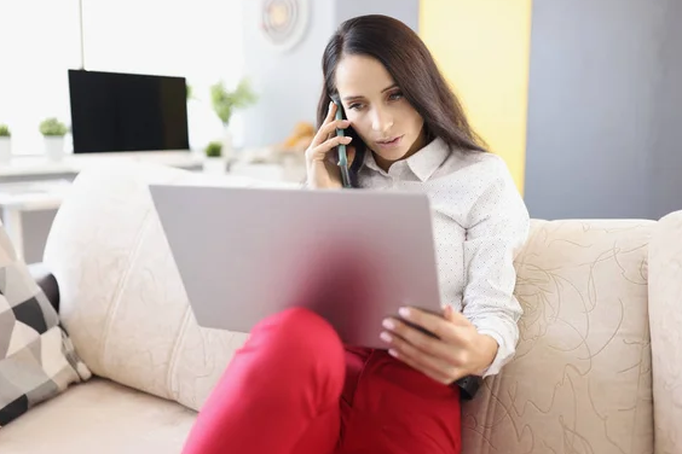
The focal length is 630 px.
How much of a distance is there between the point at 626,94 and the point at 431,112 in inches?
74.4

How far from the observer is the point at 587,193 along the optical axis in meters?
2.77

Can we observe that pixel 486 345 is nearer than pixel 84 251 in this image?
Yes

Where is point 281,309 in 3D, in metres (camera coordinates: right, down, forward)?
(-0.08, 0.11, 0.87)

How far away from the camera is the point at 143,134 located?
3.14m

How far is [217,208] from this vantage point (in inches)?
31.1

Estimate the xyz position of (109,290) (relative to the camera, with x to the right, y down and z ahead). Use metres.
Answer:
(-0.51, 0.14, 1.39)

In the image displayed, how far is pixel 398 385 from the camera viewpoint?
0.93 metres

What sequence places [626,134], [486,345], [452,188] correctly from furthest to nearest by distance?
1. [626,134]
2. [452,188]
3. [486,345]

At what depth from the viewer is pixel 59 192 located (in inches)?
93.2

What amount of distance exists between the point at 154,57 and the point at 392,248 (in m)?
3.41

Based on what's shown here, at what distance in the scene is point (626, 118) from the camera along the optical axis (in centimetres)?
264

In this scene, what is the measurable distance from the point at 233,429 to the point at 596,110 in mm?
2467

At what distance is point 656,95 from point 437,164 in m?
1.86

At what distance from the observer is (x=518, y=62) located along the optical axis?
2.98m

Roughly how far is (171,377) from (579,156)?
2.15m

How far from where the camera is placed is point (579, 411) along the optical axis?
0.91 meters

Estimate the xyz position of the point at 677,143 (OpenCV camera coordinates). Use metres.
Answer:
(1.35, -0.34, 2.53)

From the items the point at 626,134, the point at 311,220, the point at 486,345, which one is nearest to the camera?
the point at 311,220

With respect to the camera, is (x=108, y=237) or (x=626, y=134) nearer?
(x=108, y=237)

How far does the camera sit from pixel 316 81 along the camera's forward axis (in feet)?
12.5

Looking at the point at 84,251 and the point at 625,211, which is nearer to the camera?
the point at 84,251

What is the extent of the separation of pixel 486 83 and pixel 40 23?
224 cm
